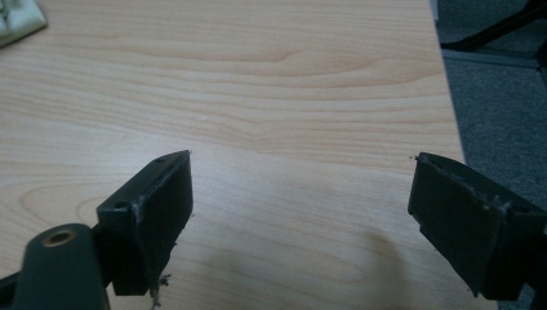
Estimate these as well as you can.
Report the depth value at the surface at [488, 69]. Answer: The camera is 39.5 inches from the surface at [488, 69].
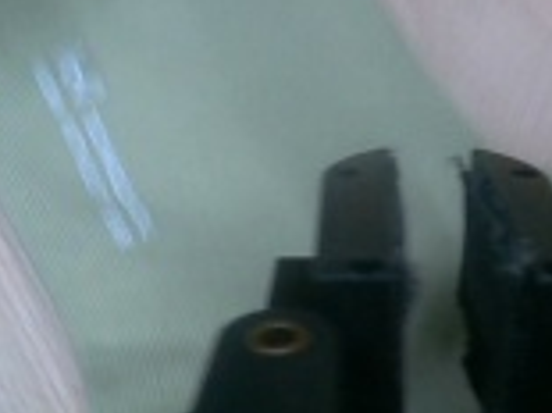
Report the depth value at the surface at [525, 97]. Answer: The camera is 5.4 inches from the surface at [525, 97].
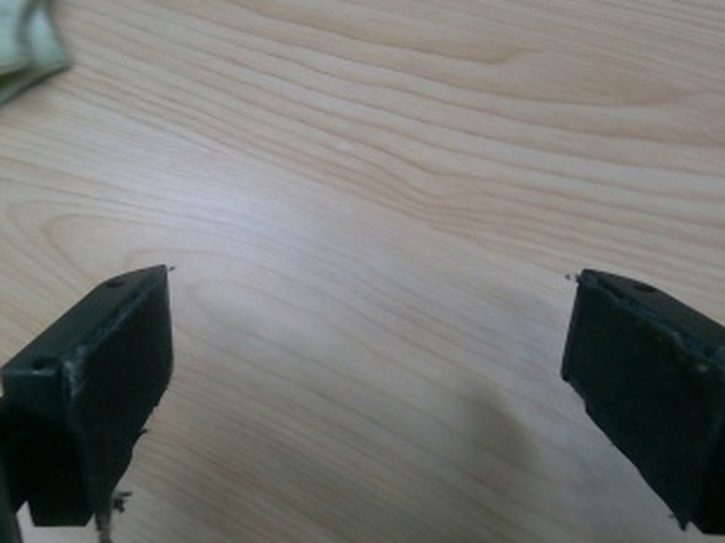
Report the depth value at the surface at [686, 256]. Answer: The camera is 5.6 inches from the surface at [686, 256].
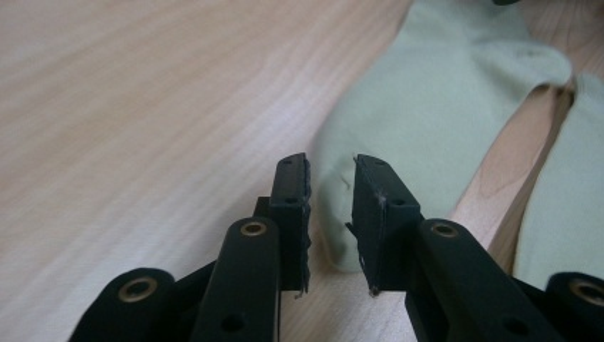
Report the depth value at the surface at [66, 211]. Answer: The camera is 5.0 inches from the surface at [66, 211].
